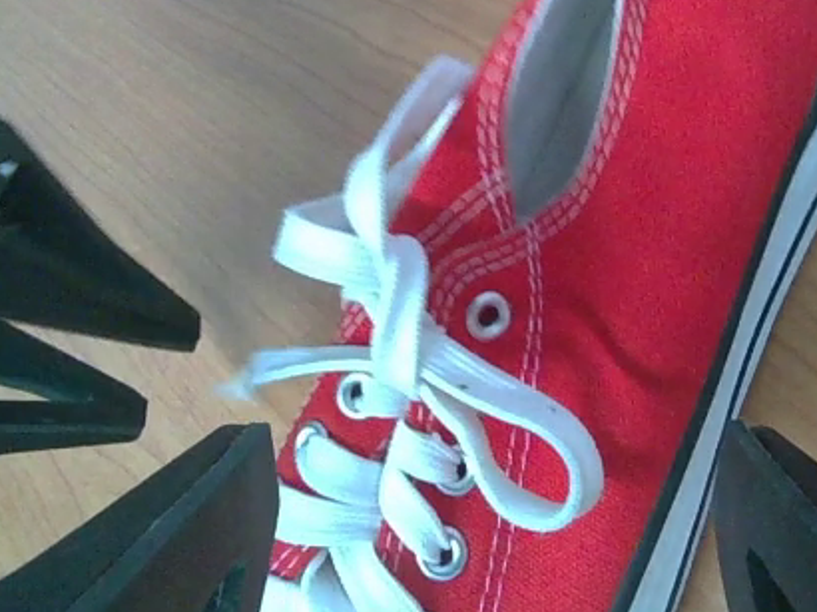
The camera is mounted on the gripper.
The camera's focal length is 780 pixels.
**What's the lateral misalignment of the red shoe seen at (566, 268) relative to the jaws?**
0.6 inches to the right.

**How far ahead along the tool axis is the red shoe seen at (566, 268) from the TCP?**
Around 2.6 inches.

